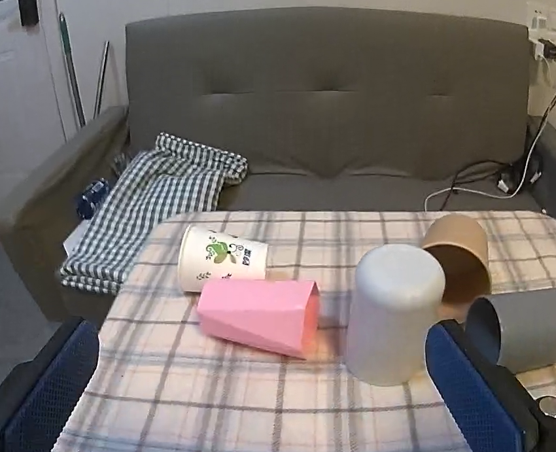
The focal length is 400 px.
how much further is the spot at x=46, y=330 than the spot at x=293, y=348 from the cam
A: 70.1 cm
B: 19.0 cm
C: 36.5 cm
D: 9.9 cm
A

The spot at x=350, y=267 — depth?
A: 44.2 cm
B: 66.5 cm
A

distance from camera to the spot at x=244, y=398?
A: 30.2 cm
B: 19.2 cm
A

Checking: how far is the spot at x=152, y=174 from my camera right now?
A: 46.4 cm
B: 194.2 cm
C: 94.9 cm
C

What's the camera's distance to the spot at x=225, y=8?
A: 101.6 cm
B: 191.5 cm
A

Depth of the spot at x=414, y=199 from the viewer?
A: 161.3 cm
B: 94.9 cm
B

